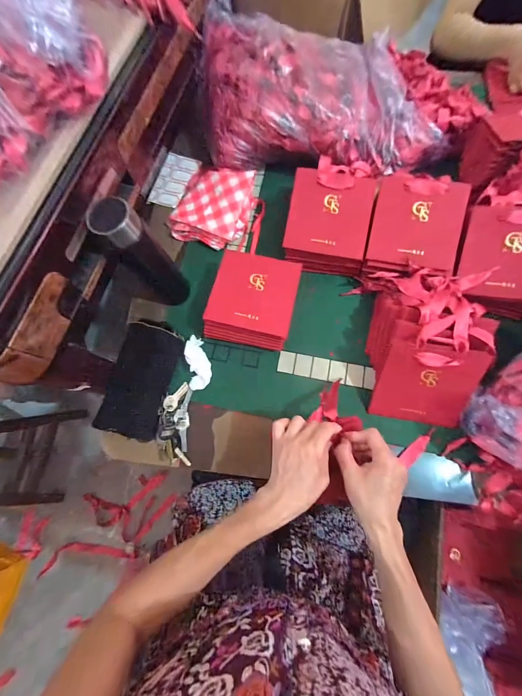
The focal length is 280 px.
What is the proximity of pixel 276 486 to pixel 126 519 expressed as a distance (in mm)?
786

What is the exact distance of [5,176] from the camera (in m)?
0.29

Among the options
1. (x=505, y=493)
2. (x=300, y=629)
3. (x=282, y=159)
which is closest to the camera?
(x=300, y=629)

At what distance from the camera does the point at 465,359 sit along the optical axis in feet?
1.34

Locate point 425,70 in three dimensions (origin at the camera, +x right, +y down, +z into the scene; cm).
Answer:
(32.9, -55.3, 55.6)

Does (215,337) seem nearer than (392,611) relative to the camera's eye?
No

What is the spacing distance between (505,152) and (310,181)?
32.4 centimetres

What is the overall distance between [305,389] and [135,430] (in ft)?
1.00

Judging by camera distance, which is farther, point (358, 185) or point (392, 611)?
point (358, 185)

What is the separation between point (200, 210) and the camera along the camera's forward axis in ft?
1.83

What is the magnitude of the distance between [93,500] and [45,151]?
876mm

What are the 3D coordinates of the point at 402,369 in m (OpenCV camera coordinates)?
(0.220, 0.033, 0.432)

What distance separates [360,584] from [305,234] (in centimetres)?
58.3

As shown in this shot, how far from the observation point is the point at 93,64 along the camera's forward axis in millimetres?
313

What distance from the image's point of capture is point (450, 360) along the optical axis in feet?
1.36

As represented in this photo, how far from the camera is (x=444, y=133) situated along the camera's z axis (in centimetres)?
56.2

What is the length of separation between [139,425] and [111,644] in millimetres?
277

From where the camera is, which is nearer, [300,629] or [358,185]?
[300,629]

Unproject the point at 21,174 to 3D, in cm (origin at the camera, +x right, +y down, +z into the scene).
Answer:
(-25.7, -18.6, 29.9)

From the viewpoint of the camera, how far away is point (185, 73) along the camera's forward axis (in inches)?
19.85

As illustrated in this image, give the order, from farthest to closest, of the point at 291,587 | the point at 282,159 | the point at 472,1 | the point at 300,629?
the point at 472,1 → the point at 282,159 → the point at 291,587 → the point at 300,629

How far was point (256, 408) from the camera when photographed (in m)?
0.49

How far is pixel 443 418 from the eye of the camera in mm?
452
